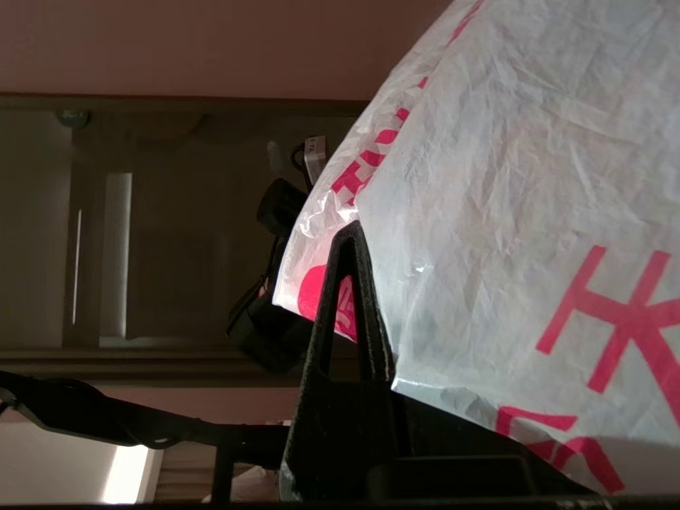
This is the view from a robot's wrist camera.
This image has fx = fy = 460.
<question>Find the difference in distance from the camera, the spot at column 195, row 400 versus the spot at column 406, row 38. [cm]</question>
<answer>Roughly 57.5 cm.</answer>
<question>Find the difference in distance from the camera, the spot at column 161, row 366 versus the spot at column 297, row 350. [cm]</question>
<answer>Roughly 35.3 cm.</answer>
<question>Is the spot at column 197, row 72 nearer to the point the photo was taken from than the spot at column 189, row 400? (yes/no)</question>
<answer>Yes.</answer>
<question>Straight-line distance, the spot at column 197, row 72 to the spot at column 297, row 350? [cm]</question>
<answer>Roughly 43.9 cm.</answer>
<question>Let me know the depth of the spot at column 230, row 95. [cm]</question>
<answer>Roughly 63.9 cm.</answer>
